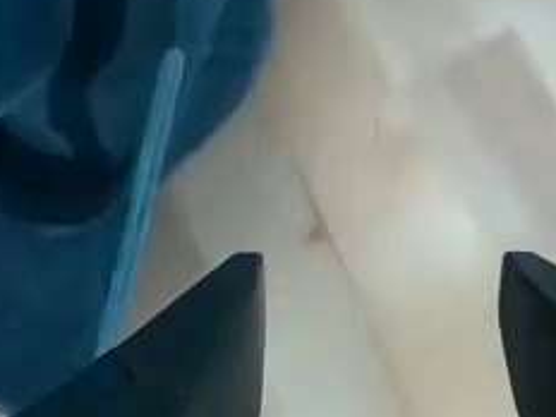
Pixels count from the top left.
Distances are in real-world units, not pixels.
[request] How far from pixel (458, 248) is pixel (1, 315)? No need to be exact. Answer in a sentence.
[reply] Taking depth into account, pixel (1, 315) and pixel (458, 248) are 7in apart.
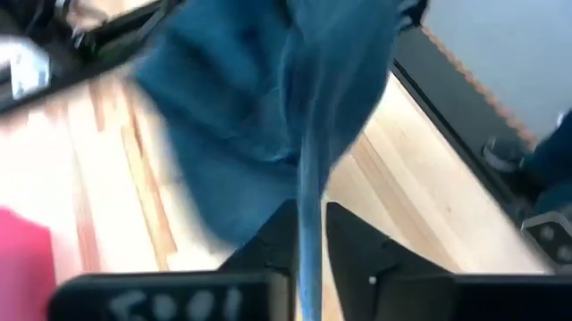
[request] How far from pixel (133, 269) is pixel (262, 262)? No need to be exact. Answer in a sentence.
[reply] Taking depth into account, pixel (262, 262) and pixel (133, 269) are 11in apart.
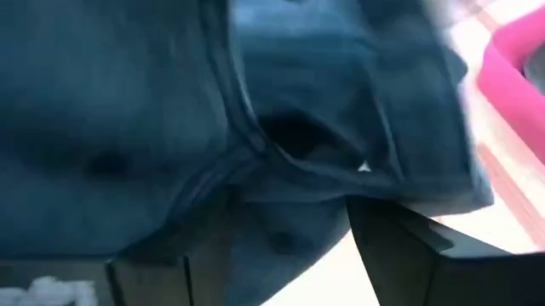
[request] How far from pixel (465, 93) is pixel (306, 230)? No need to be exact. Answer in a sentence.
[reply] Taking depth into account, pixel (306, 230) and pixel (465, 93) are 11in apart.
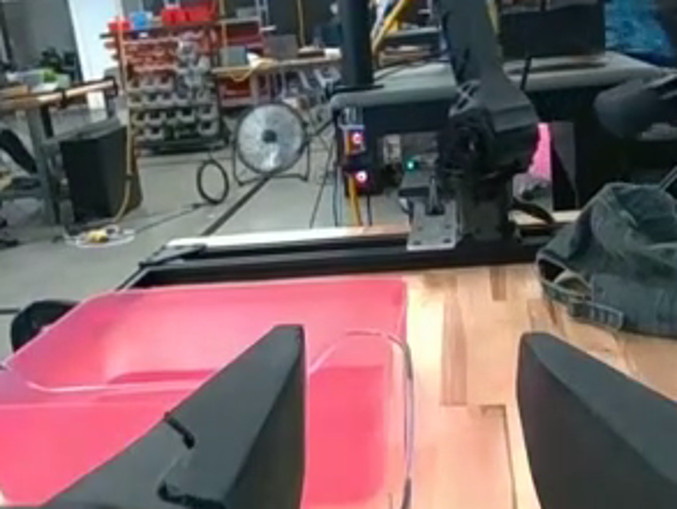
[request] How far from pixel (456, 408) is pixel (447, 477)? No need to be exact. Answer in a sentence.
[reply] Taking depth into account, pixel (447, 477) and pixel (456, 408) are 3in apart.
